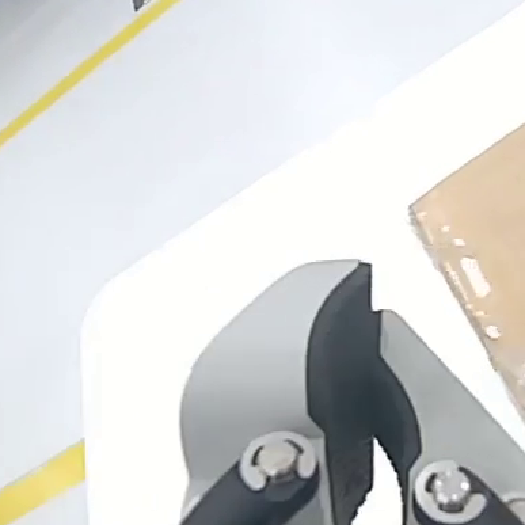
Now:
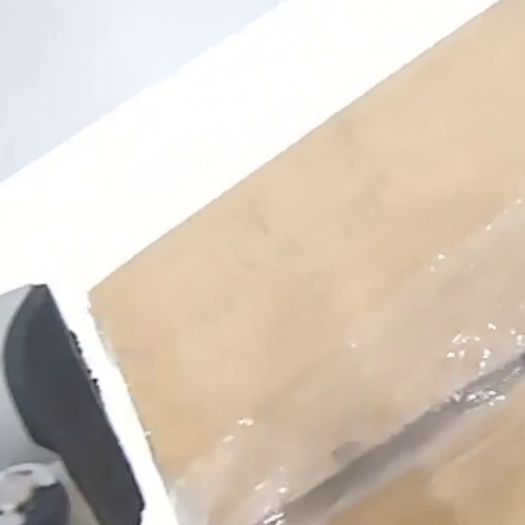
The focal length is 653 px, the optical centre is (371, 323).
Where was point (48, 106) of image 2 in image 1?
[273, 137]
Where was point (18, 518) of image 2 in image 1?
moved
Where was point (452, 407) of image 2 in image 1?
out of view
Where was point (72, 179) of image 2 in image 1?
[339, 163]
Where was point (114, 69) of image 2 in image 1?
[332, 102]
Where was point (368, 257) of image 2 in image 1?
out of view
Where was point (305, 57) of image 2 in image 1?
out of view
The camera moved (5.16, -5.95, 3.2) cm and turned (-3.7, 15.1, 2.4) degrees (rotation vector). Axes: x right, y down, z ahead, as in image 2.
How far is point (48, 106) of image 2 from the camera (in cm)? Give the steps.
Match in image 1: (273, 137)
Lens distortion: too large to triangulate
Estimated depth ~ 144.2 cm
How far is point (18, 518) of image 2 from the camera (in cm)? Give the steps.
Match in image 1: it moved, so can't triangulate
Estimated depth ~ 7.8 cm
